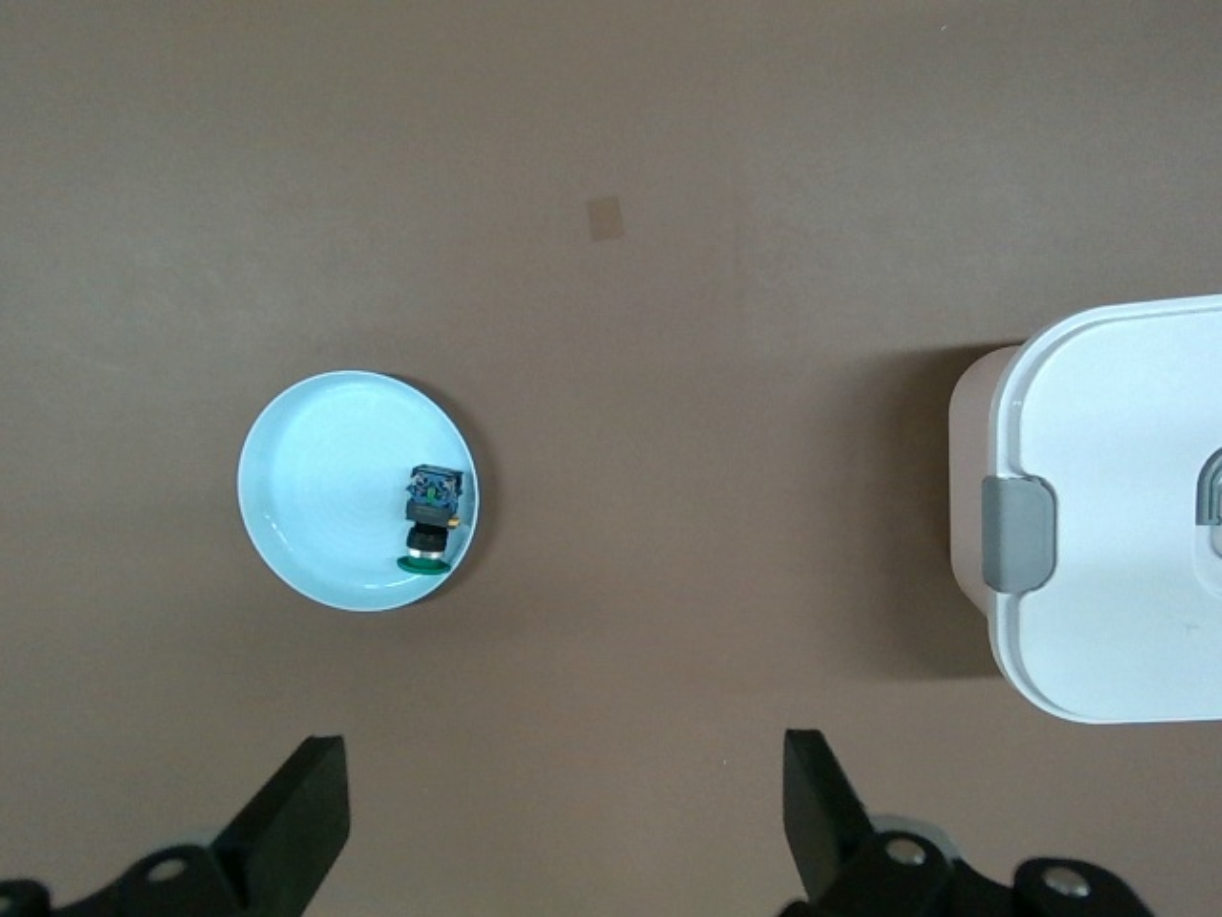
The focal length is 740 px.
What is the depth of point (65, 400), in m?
0.582
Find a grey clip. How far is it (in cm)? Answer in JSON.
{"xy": [1020, 541], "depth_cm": 41.3}
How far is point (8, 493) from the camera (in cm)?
59.7
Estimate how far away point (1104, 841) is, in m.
0.593
